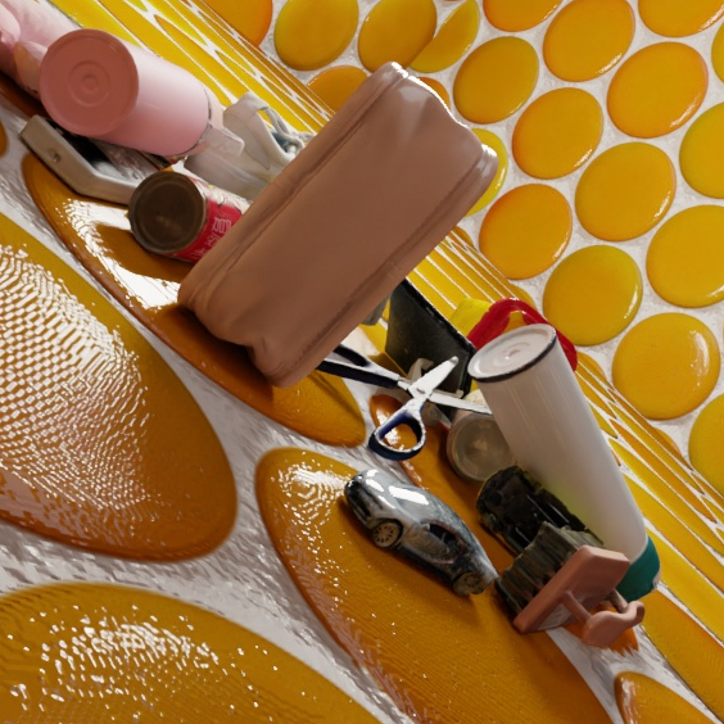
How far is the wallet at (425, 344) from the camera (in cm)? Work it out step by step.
Opposite edges: (388, 306), (471, 390)
Actual size parallel to the image plane ≈ 10.0 cm
Size in the image = √((471 − 388)² + (390 − 306)²) = 118 px
Focal length ≈ 1180 px
Distance from the camera = focal length × actual size / size in the image = 1180 × 10.0 / 118 = 100.0 cm
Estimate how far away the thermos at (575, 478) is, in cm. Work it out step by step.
Opposite edges: (502, 333), (636, 599)
Actual size parallel to the image plane ≈ 21.8 cm
Size in the image = √((636 − 502)² + (599 − 333)²) = 298 px
Distance from the camera = focal length × actual size / size in the image = 1180 × 21.8 / 298 = 86.3 cm
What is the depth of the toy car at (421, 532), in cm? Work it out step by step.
Opposite edges: (345, 485), (497, 574)
Actual size parallel to the image plane ≈ 9.7 cm
Size in the image = √((497 − 345)² + (574 − 485)²) = 176 px
Distance from the camera = focal length × actual size / size in the image = 1180 × 9.7 / 176 = 65.0 cm
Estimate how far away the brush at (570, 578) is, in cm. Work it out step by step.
Opposite edges: (503, 601), (640, 602)
Actual size parallel to the image plane ≈ 8.6 cm
Size in the image = √((640 − 503)² + (602 − 601)²) = 137 px
Distance from the camera = focal length × actual size / size in the image = 1180 × 8.6 / 137 = 74.1 cm
